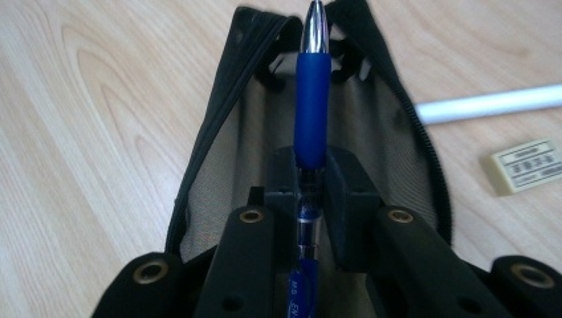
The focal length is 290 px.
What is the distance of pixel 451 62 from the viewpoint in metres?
0.181

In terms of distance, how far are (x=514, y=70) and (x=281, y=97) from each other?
14.5 cm

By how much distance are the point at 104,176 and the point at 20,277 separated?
2.84 inches

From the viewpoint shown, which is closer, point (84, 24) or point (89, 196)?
point (89, 196)

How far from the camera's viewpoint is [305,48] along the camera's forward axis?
0.099 m

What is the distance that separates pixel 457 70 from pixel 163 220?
20.2 cm

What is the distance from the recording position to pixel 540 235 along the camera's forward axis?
0.493ft

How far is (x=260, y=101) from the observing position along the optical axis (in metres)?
0.182

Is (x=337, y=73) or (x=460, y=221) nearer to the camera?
(x=460, y=221)

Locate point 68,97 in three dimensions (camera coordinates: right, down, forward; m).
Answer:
(-0.148, -0.043, 0.199)

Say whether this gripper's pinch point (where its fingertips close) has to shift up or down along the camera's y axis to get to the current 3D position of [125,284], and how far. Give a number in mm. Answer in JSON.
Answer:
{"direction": "down", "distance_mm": 18}

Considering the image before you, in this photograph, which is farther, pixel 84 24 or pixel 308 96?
pixel 84 24

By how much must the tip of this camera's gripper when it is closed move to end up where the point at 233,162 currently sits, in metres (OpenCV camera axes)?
(-0.037, -0.004, 0.060)

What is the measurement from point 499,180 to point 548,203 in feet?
0.100

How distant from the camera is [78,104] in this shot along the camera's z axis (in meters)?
0.196

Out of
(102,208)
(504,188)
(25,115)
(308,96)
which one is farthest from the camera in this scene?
(25,115)

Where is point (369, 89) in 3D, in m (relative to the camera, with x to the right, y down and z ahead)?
(0.055, -0.043, 0.180)

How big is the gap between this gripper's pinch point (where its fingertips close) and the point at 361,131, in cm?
7.7

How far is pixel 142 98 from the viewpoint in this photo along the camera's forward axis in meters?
0.193

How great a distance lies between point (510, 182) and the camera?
0.147 m

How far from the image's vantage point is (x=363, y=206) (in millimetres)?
77

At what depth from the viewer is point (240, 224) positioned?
0.230ft

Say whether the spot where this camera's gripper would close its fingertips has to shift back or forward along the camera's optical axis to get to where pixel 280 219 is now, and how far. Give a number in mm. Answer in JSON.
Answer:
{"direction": "back", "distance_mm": 33}

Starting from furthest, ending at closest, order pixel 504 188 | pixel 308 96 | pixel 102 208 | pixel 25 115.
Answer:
1. pixel 25 115
2. pixel 102 208
3. pixel 504 188
4. pixel 308 96

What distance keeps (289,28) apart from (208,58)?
0.087 metres

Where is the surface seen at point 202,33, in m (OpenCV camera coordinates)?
(-0.056, -0.089, 0.204)

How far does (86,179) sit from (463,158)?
0.748 ft
